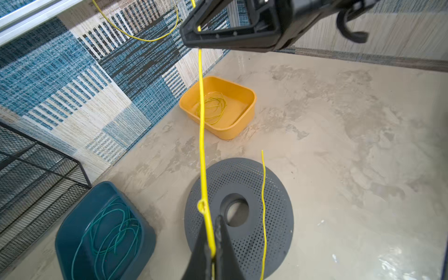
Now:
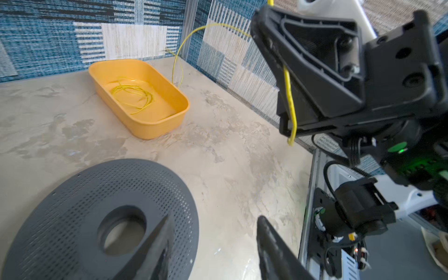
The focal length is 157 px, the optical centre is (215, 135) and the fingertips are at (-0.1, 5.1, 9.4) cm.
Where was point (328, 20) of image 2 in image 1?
out of view
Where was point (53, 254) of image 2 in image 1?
[203, 228]
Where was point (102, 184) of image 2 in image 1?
[213, 181]
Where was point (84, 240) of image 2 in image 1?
[215, 219]
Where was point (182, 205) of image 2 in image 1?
[275, 187]
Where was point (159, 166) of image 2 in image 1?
[245, 160]
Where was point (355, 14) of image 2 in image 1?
out of view
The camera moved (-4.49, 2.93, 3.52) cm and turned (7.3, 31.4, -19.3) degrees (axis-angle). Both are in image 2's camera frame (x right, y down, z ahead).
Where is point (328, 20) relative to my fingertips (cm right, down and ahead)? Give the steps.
Match in image 1: out of view, so can't triangulate
Estimated depth ≈ 10.6 cm
Right of the camera ≈ 7.7 cm
Down from the camera ≈ -7.3 cm
From the fingertips = (right, down, depth) - fingertips = (7.7, -7.3, 10.6) - (-0.1, 5.1, 9.4) = (7.8, -12.4, 1.2) cm
Between the fingers? no
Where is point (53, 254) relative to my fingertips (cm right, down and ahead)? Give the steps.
Match in image 1: (203, 228)
Lens distortion: small, but non-square pixels can throw off triangulation
Estimated depth ≈ 16.6 cm
Right of the camera ≈ -17.1 cm
Down from the camera ≈ 11.9 cm
From the fingertips = (right, down, depth) - fingertips = (-17.1, 11.9, 16.6) - (-0.1, 5.1, 9.4) = (-17.0, 6.8, 7.2) cm
Between the fingers? no
